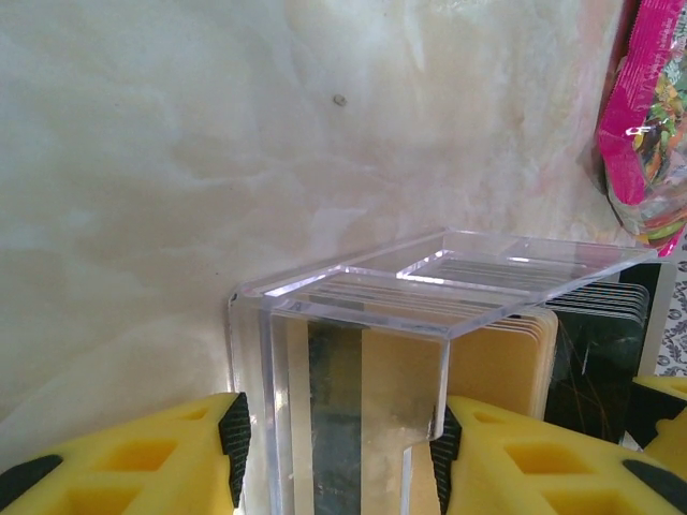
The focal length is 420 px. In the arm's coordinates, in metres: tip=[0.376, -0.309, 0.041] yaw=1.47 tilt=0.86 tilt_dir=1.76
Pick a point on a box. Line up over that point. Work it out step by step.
Box: at (429, 279)
Spot straight below the gripper: (340, 415)
Error right in the image ≈ 0.037 m
Error up in the image ≈ 0.023 m
Image right, in the arm's axes = (cos(yaw), sin(yaw)) = (cos(1.47), sin(1.47)) = (0.101, 0.995)
Image up, in the arm's axes = (-sin(yaw), cos(yaw)) = (-0.995, 0.101)
Move = error right × image right + error up × image up = 0.037 × (0.101, 0.995) + 0.023 × (-0.995, 0.101) = (-0.019, 0.039) m
Target = tip + move = (0.376, -0.309) + (-0.019, 0.039) = (0.357, -0.270) m
Length of the move = √((-0.019)² + 0.039²) = 0.043 m
Lined up already (within 0.02 m)? 0.043 ≥ 0.02, so no
